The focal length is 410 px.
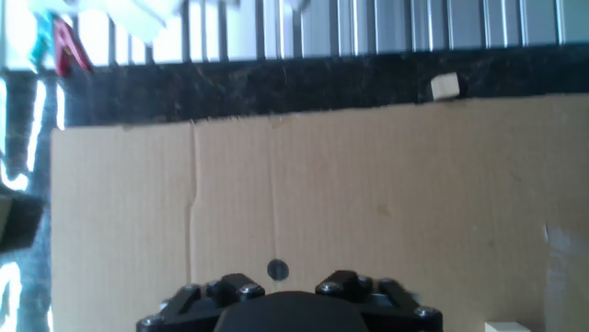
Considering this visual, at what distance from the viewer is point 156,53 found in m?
0.447

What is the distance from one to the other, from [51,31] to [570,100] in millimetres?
549

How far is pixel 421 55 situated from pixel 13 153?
1.455ft

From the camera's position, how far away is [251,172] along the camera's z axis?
42.9 centimetres

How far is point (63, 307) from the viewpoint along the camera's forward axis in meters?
0.418

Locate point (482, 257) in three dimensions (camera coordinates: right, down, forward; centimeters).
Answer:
(18.5, 9.5, 41.7)

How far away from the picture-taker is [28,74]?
0.446 metres

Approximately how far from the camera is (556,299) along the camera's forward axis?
41.2 cm

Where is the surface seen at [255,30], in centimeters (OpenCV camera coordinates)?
(-4.5, -14.1, 44.8)

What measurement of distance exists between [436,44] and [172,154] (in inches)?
11.89

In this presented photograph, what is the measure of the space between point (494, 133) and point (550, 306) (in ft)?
0.588

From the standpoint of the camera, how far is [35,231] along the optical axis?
17.04 inches

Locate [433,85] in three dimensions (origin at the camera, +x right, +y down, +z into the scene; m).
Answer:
(0.142, -0.080, 0.434)

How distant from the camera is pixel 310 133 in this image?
433 mm

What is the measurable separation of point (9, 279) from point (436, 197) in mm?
447

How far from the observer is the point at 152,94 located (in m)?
0.443

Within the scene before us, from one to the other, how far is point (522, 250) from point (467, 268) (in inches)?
2.30

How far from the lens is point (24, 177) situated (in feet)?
1.436
